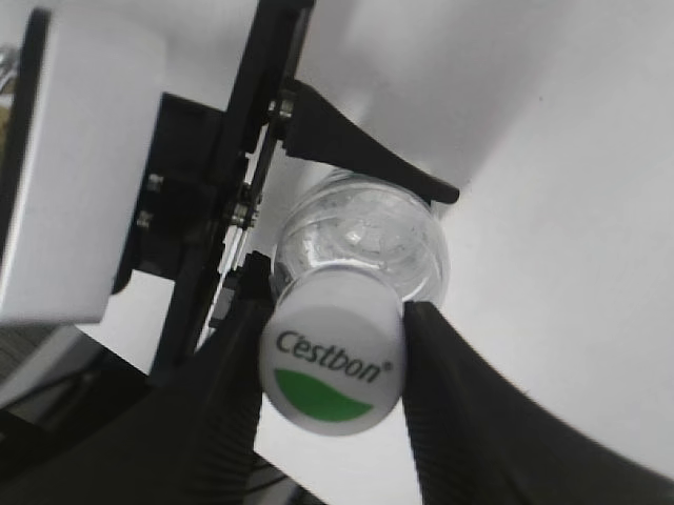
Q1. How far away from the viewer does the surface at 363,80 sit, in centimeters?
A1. 26.5cm.

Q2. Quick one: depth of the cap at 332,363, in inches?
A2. 4.1in.

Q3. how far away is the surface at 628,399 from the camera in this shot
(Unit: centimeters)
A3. 28.2cm.

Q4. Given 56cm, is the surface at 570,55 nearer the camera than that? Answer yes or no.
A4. Yes.

